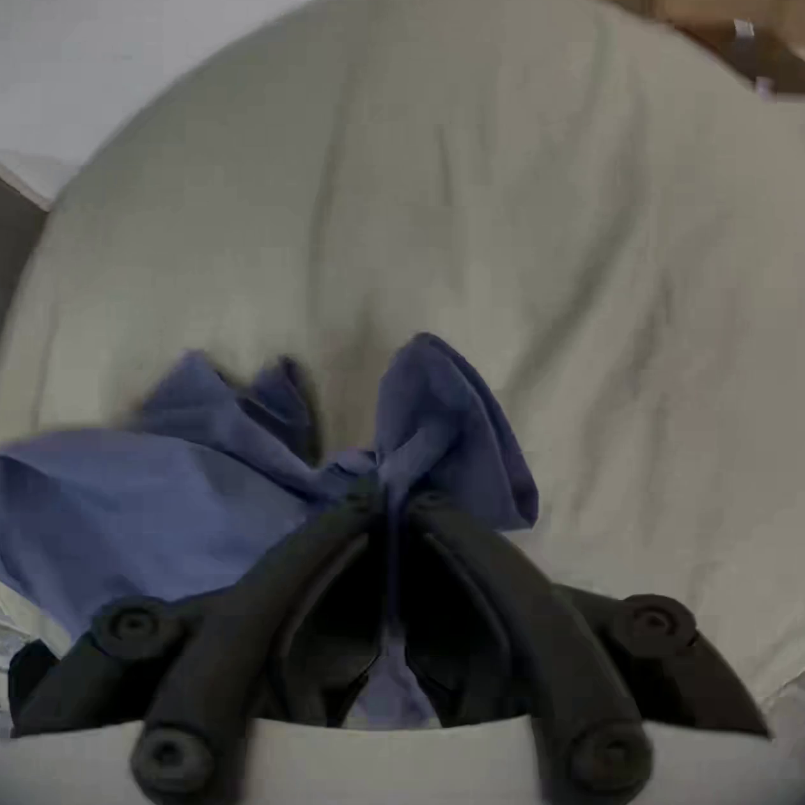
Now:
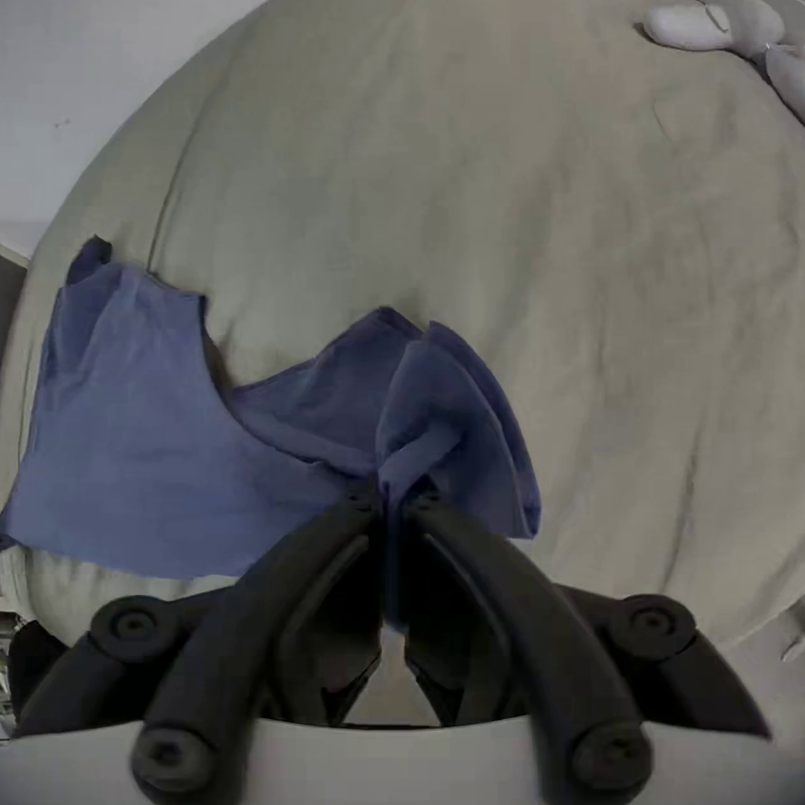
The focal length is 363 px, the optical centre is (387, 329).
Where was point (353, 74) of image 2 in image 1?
[592, 114]
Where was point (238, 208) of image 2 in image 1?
[487, 233]
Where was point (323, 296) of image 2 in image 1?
[647, 384]
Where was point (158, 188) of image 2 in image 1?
[298, 162]
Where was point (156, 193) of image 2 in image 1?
[297, 167]
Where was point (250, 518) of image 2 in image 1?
hidden
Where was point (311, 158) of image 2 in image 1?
[584, 205]
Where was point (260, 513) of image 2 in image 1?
hidden
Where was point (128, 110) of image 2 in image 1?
[199, 63]
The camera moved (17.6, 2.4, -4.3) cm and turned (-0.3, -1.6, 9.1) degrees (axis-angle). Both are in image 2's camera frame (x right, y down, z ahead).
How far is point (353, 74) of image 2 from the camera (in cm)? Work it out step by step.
In image 1: (592, 114)
Lens distortion: too large to triangulate
Estimated depth ≈ 27.4 cm
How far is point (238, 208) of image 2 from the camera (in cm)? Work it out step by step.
In image 1: (487, 233)
Lens distortion: too large to triangulate
Estimated depth ≈ 26.0 cm
